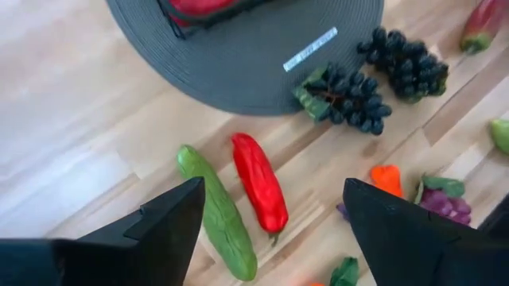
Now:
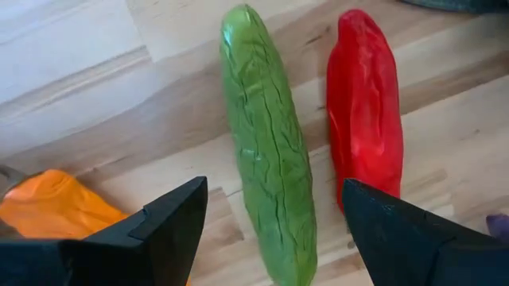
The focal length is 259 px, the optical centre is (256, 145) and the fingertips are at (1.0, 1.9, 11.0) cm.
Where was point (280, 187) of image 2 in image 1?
[225, 226]
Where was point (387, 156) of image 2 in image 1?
[272, 194]
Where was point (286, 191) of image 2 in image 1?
[229, 226]
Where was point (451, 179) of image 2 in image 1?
[316, 192]
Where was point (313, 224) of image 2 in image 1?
[248, 239]
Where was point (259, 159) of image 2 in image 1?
[211, 215]
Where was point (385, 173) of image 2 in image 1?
[274, 203]
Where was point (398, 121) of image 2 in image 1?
[273, 176]
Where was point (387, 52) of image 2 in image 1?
[257, 146]
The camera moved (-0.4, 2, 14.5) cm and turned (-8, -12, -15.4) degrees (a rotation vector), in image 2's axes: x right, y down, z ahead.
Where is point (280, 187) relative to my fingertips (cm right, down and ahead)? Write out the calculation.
Match in image 1: (225, 226)
Lens distortion: small
Without the rotation = (225, 226) rotated by (8, 12, 15.4) degrees = (264, 184)
Disparity in x = 264 - 280 = -16 px
Pixels from centre = 264 - 256 = 8 px
Depth = (focal length * move right - pixels from centre * move ahead) / disparity = (259 * (-0.4) - 8 * 14.5) / (-16) = (-103.6 - 116) / (-16) = -219.6 / (-16) = 13.7 cm
Right of the camera = (x - centre x) * depth / focal length = (280 - 256) * 13.7 / 259 = 1.3 cm
Down from the camera = (y - centre y) * depth / focal length = (187 - 145) * 13.7 / 259 = 2.2 cm
Offset = (right, down, depth) - fingertips = (1.3, 2.2, 13.7) - (1.0, 1.9, 11.0) = (0.3, 0.3, 2.7) cm
Is that point where the fingertips would close? no
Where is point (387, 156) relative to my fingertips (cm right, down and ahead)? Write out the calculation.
Match in image 1: (272, 194)
Lens distortion: small
Without the rotation = (272, 194) rotated by (8, 12, 15.4) degrees = (317, 168)
Disparity in x = 317 - 387 = -70 px
Pixels from centre = 317 - 256 = 61 px
Depth = (focal length * move right - pixels from centre * move ahead) / disparity = (259 * (-0.4) - 61 * 14.5) / (-70) = (-103.6 - 884.5) / (-70) = -988.1 / (-70) = 14.1 cm
Right of the camera = (x - centre x) * depth / focal length = (387 - 256) * 14.1 / 259 = 7.1 cm
Down from the camera = (y - centre y) * depth / focal length = (156 - 145) * 14.1 / 259 = 0.6 cm
Offset = (right, down, depth) - fingertips = (7.1, 0.6, 14.1) - (1.0, 1.9, 11.0) = (6.1, -1.3, 3.1) cm
Is that point where the fingertips would close? no
